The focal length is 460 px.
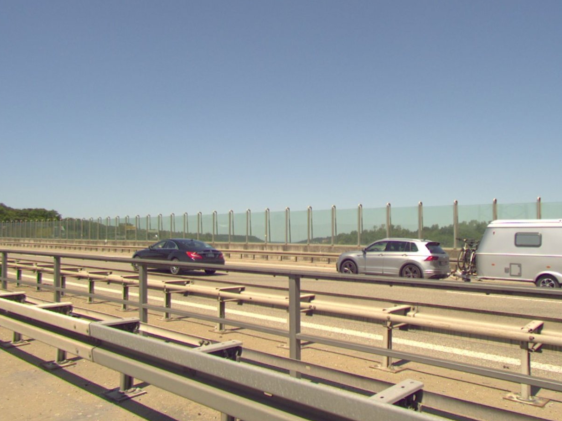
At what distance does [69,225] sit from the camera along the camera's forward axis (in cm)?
5649

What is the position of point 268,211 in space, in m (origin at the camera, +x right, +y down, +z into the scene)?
(-0.82, 0.09, 33.07)

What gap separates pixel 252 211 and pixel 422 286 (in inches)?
790

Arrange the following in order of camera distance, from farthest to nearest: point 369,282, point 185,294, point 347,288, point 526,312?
point 369,282 > point 347,288 > point 526,312 > point 185,294

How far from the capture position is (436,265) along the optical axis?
15.5 meters

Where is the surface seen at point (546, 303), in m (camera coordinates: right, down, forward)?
(6.78, 2.30, 11.53)

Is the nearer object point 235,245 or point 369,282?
point 369,282

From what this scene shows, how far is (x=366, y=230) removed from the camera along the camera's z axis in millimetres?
27736

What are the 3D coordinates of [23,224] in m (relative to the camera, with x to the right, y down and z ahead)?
(-36.76, 2.02, 67.64)

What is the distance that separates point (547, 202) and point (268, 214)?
58.8ft

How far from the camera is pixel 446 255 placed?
1532cm

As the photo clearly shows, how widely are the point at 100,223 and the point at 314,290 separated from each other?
140ft

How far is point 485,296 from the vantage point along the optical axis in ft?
42.6

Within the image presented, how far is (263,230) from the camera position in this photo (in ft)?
109

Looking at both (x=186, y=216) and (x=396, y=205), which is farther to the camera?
(x=186, y=216)

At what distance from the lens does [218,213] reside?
123ft

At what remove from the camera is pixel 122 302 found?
945 cm

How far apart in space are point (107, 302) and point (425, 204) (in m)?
19.2

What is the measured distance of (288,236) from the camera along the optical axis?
31653 mm

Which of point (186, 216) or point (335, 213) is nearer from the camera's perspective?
point (335, 213)

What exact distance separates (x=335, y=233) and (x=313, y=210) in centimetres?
246

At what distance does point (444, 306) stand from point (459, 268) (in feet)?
15.9

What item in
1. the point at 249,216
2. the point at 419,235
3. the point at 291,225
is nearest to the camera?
the point at 419,235
